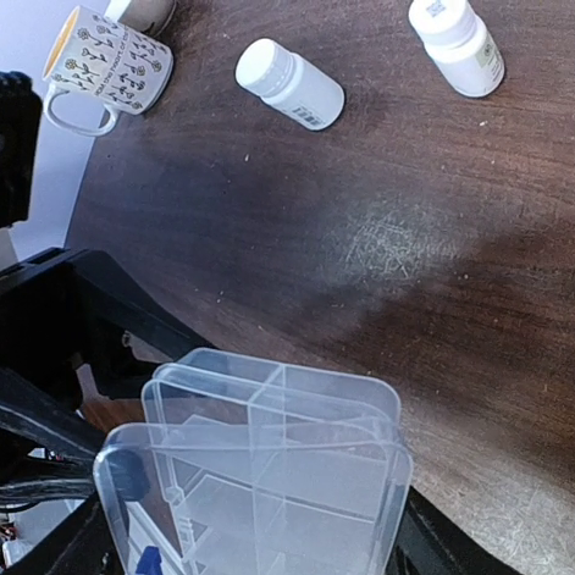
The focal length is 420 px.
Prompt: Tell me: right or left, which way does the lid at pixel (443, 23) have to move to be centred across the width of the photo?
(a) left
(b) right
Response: (a)

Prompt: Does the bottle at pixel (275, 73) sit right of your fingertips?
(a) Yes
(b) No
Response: (a)

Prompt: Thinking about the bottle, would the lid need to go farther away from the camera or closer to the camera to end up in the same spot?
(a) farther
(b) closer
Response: (a)

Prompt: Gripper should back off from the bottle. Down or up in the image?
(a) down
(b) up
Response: (a)

